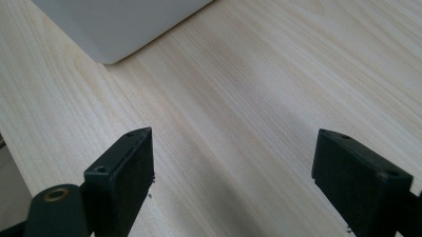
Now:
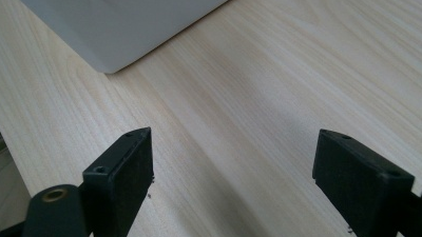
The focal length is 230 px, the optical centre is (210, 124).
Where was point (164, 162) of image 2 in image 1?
[165, 155]
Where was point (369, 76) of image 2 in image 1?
[376, 67]
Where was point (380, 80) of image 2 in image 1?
[387, 72]
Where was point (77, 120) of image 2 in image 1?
[76, 112]
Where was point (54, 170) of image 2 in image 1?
[52, 163]
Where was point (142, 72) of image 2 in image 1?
[143, 63]
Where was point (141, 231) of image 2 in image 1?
[143, 225]
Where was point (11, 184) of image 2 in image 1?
[8, 178]
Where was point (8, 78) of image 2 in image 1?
[4, 69]
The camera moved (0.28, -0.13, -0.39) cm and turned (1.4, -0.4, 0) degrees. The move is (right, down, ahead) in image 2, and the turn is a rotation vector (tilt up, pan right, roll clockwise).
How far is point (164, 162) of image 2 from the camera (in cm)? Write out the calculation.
Same point in image 1: (165, 155)
Lens distortion: small
Without the rotation = (165, 155) rotated by (-1.4, 0.4, 0) degrees = (167, 161)
Disparity in x = 167 − 164 = 3 px, too small to triangulate
Depth by eye ≈ 15.1 cm
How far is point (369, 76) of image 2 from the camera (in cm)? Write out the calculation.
Same point in image 1: (376, 67)
Lens distortion: small
Without the rotation = (376, 67) rotated by (-1.4, 0.4, 0) degrees = (377, 73)
Disparity in x = 377 − 369 = 8 px, too small to triangulate
Depth by eye ≈ 16.1 cm
